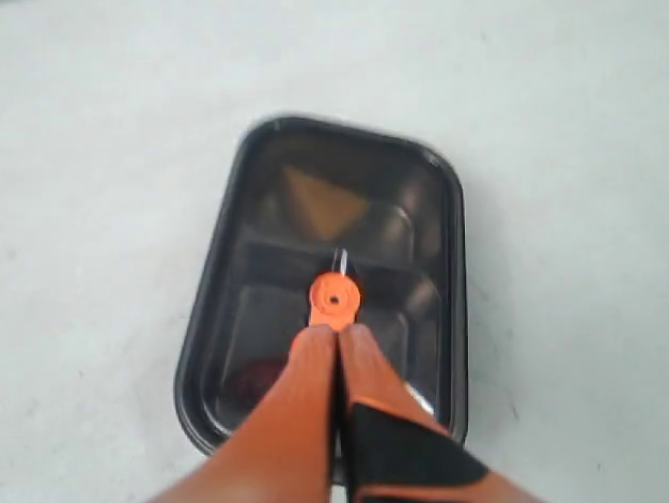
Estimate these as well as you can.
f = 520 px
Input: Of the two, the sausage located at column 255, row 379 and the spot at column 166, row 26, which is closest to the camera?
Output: the sausage located at column 255, row 379
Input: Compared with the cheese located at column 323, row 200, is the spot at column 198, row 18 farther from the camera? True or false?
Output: true
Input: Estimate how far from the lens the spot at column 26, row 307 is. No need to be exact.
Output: about 35 centimeters
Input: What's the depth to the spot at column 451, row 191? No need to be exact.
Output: about 38 centimeters
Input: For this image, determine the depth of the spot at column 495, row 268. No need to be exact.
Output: about 41 centimeters
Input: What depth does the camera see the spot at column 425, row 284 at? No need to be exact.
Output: about 34 centimeters
